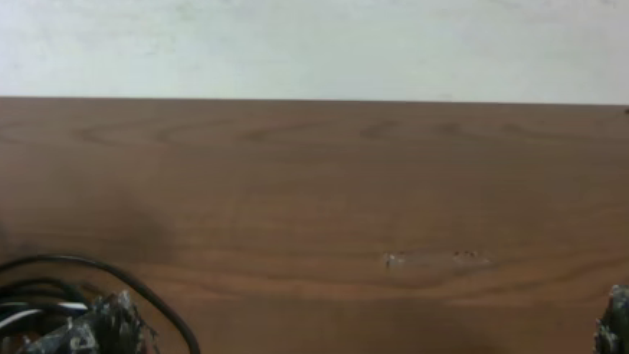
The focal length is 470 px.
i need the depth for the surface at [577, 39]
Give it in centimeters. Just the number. 54.0
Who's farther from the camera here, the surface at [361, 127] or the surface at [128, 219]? surface at [361, 127]
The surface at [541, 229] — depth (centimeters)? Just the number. 37.5
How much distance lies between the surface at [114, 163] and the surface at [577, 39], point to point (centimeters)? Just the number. 55.0
